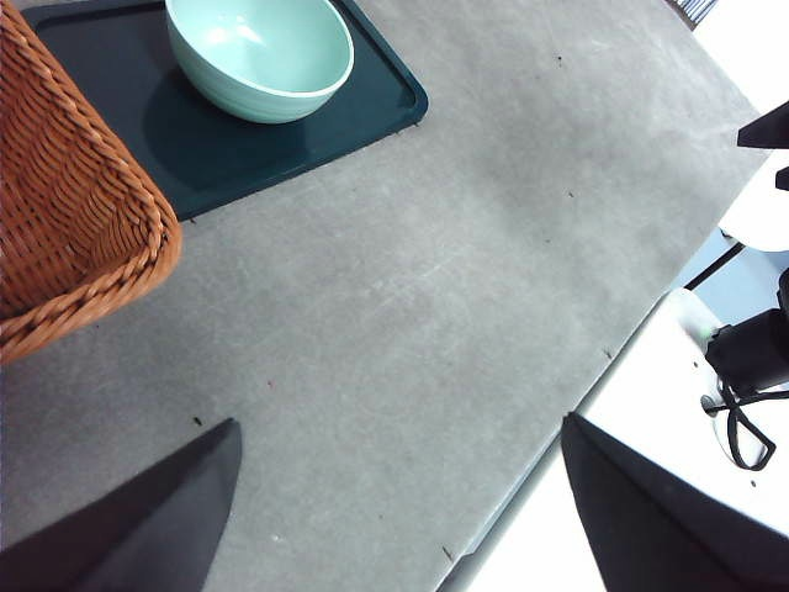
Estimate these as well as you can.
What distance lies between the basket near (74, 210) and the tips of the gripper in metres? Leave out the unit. 0.242
